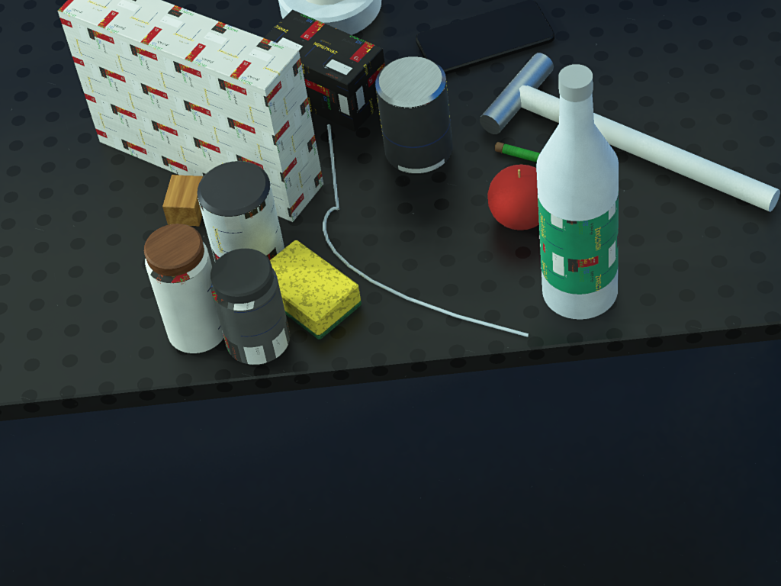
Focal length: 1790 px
### How far back from the lens is the bottle at (578, 206)? No need to be exact.
1.7 m

### Determine whether the bottle at (578, 206) is wider than 0.096 m.
nope

### camera to the can at (414, 114) distance pls
No need to be exact.
1.9 m

### How far do you reckon the sponge at (313, 290) is from the bottle at (578, 206)? No need to be exact.
0.3 m

